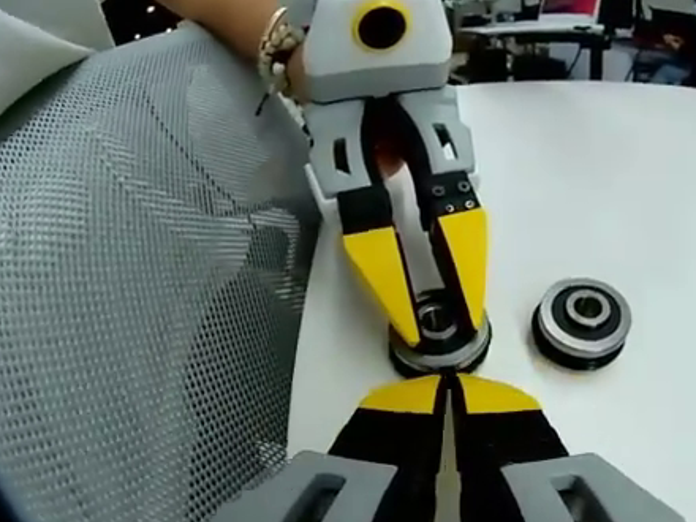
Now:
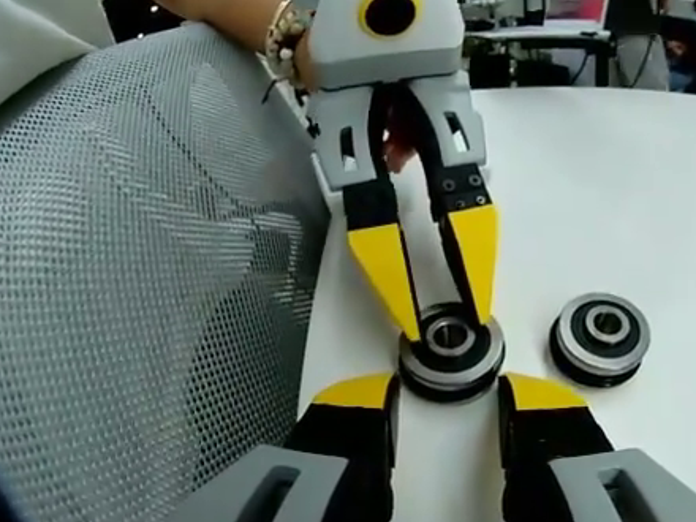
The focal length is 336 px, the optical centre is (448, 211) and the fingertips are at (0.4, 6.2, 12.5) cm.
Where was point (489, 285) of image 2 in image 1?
[480, 284]
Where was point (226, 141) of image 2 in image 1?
[224, 140]
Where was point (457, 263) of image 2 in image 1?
[448, 263]
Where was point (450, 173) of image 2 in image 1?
[439, 179]
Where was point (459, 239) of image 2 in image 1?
[449, 241]
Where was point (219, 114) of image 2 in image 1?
[216, 114]
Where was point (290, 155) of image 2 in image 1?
[285, 155]
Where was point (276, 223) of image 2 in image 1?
[271, 222]
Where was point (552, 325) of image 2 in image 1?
[535, 308]
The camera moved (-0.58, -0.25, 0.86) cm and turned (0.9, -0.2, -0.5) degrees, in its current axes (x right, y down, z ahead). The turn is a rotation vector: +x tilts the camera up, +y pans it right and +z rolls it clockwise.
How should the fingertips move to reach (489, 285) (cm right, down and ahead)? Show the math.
Same point in image 1: (480, 284)
Lens distortion: small
With the camera's turn undone = (480, 284) rotated by (-0.9, 0.2, 0.5) degrees = (481, 290)
Parallax in x = 481 - 489 = -8 px, too small to triangulate
Estimated depth ≈ 13.3 cm
Right of the camera = (x - centre x) * depth / focal length = (489 - 448) * 13.3 / 336 = 1.6 cm
Down from the camera = (y - centre y) * depth / focal length = (285 - 211) * 13.3 / 336 = 2.9 cm
Offset = (right, down, depth) - fingertips = (1.6, 2.9, 13.3) - (0.4, 6.2, 12.5) = (1.2, -3.3, 0.8) cm
Between the fingers? no
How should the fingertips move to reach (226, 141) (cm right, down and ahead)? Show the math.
Same point in image 1: (224, 140)
Lens distortion: too large to triangulate
Estimated depth ≈ 18.0 cm
Right of the camera ≈ -14.4 cm
Down from the camera ≈ -4.5 cm
Offset = (right, down, depth) - fingertips = (-14.4, -4.5, 18.0) - (0.4, 6.2, 12.5) = (-14.8, -10.7, 5.5) cm
Between the fingers? no
